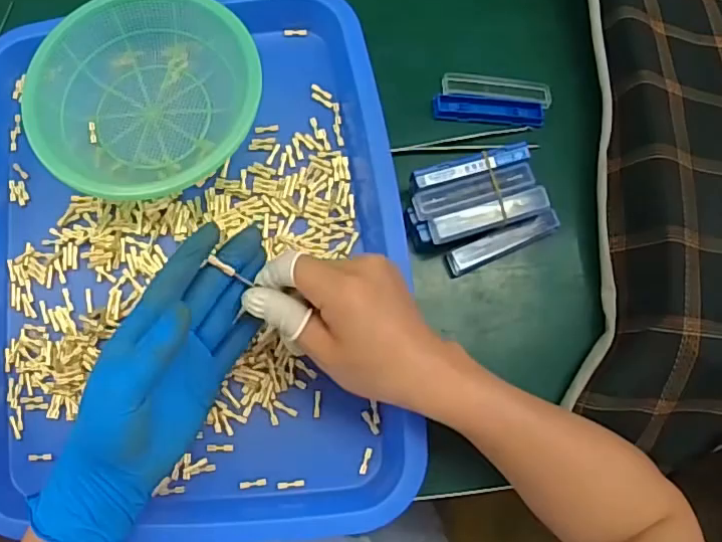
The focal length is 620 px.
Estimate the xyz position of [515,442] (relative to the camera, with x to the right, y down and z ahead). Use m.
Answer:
(0.100, 0.100, 0.356)

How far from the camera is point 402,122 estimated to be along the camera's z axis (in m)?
0.47

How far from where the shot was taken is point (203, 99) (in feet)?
1.42

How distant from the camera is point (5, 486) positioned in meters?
0.35

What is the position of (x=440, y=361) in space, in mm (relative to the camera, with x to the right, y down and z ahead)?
(46, 49, 339)

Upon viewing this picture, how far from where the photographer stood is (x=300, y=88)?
44.9cm

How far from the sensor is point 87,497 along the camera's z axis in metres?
0.29

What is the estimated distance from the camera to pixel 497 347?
43.5cm

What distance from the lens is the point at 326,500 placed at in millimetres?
389

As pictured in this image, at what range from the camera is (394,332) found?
324 mm

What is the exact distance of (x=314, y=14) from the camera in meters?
0.46
